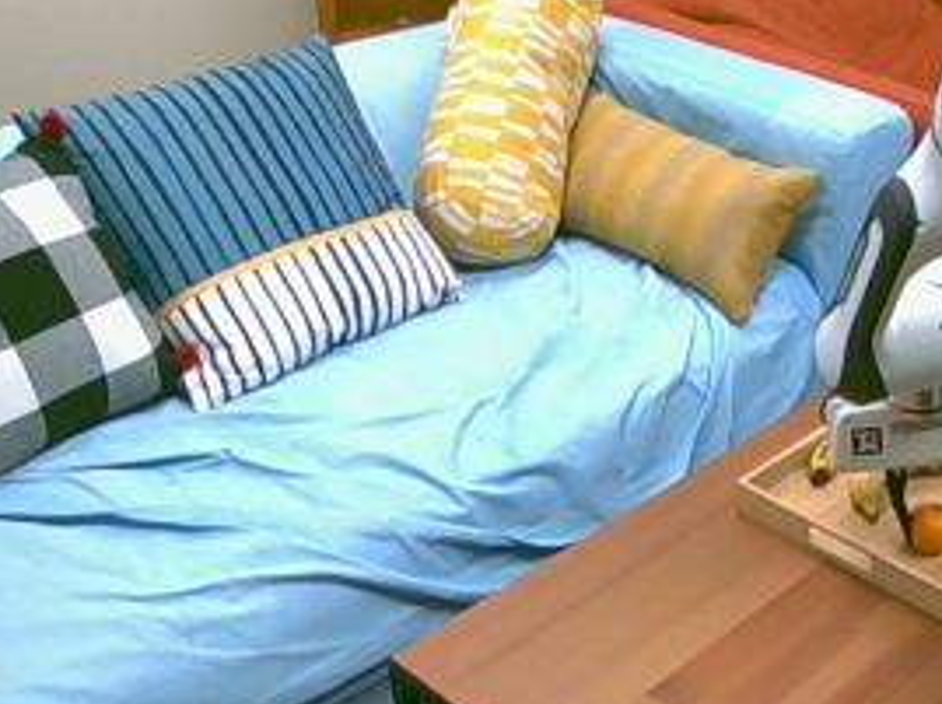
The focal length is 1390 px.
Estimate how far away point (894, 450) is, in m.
1.42
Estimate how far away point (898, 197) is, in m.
1.12
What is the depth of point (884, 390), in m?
1.24
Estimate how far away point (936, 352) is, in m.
1.24
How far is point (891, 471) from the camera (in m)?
1.44
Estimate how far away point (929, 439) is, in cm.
141.8
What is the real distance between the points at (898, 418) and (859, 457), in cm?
5.7
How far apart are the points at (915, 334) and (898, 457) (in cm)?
22.3
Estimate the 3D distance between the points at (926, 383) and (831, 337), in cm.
9.4
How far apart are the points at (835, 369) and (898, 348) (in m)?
0.07
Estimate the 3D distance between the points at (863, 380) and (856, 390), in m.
0.02
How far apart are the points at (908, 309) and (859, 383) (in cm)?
9.2
